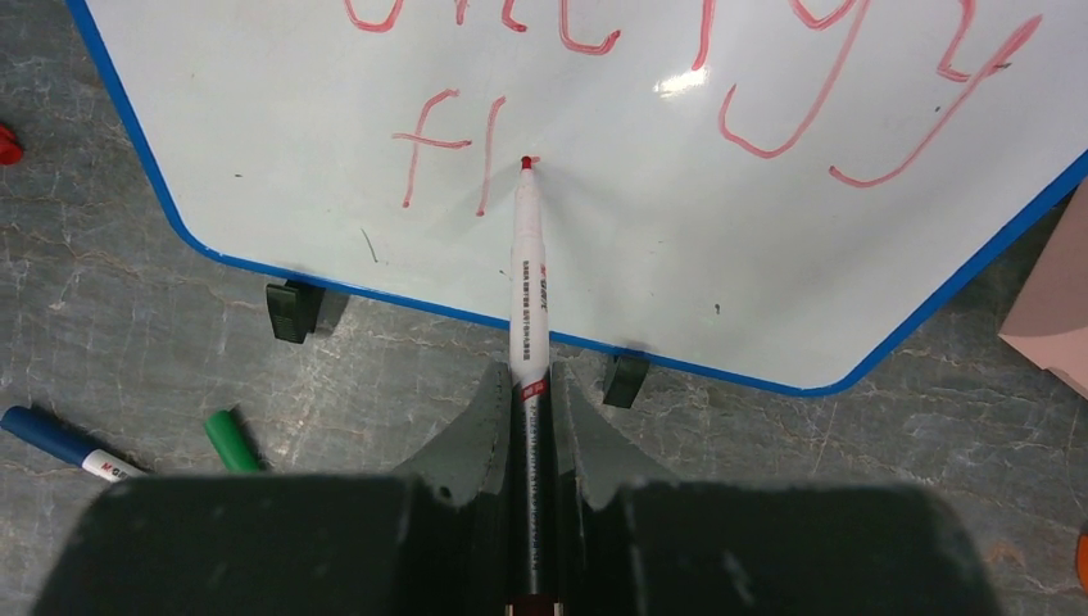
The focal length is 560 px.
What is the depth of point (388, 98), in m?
0.174
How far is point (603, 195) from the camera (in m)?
0.191
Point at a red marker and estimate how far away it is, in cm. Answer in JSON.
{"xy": [529, 289], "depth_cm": 15.0}
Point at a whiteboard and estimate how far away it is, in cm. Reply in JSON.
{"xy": [719, 231], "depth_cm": 19.6}
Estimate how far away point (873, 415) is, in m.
0.273
